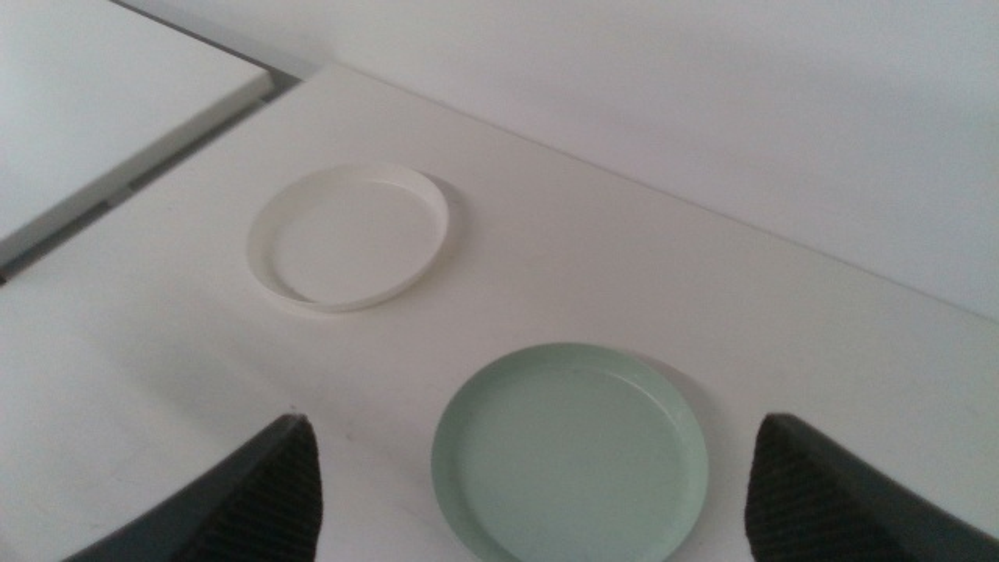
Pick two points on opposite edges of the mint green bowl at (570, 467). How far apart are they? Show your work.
Actual size ≈ 18.7 cm
Edge pixels: (433, 452), (706, 452)
Apparent size = 706 - 433 = 273 px
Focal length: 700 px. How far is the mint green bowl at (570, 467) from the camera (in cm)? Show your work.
Distance from the camera = focal length * actual size / apparent size = 700 * 18.7 / 273 = 47.9 cm
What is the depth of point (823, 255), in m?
0.604
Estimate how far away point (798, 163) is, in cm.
56.0
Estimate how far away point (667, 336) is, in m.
0.562
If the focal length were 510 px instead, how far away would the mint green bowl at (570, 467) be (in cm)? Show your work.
Distance from the camera = focal length * actual size / apparent size = 510 * 18.7 / 273 = 34.9 cm
